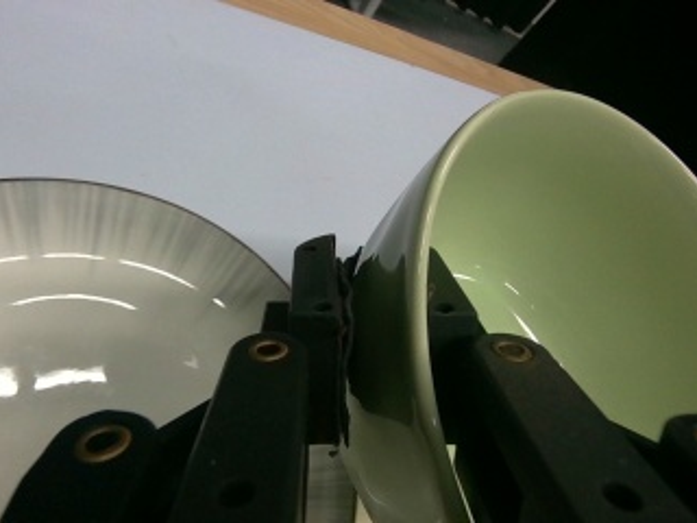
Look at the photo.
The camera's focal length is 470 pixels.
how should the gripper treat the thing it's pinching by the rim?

grip firmly but gently, it could chip

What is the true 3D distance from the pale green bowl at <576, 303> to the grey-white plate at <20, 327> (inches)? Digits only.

7.9

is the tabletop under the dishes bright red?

no, it's a pale whitish-blue

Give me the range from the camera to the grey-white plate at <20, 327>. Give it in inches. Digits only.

6.2

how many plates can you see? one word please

one

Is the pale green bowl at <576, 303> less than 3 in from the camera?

No

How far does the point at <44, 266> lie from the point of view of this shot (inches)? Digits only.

6.6

